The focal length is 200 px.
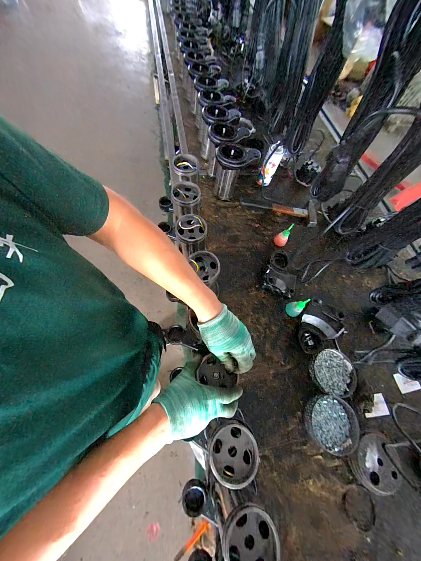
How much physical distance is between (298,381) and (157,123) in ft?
8.329

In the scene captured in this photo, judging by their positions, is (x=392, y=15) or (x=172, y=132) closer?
(x=392, y=15)

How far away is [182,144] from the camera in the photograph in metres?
1.089

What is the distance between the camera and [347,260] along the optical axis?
17.54 inches

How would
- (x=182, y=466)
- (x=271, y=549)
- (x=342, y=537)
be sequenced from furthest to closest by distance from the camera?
1. (x=182, y=466)
2. (x=342, y=537)
3. (x=271, y=549)

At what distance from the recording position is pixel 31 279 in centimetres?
18.6

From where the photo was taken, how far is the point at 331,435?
0.541 metres

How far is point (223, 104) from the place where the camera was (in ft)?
2.952

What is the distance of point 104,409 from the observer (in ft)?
0.911

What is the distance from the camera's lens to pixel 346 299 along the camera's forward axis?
74.9cm

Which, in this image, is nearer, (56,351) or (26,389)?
(26,389)

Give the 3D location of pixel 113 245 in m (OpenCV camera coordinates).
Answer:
(-0.169, -0.061, 0.345)

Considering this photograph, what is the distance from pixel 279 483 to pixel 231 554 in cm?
23.4

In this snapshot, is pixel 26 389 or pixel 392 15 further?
pixel 392 15

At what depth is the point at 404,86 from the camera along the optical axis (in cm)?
31.0

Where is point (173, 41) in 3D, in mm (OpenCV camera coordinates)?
(-227, -1455, 1204)

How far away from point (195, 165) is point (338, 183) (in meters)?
0.444

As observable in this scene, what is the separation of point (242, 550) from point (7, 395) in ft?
1.431

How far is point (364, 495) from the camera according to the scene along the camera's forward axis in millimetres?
503

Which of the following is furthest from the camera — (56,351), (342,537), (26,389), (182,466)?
(182,466)

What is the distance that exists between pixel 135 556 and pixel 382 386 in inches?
53.86

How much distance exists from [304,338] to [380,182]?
45.7 cm

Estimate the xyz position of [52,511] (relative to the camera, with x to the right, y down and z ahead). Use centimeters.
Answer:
(-18.9, 27.5, 23.6)
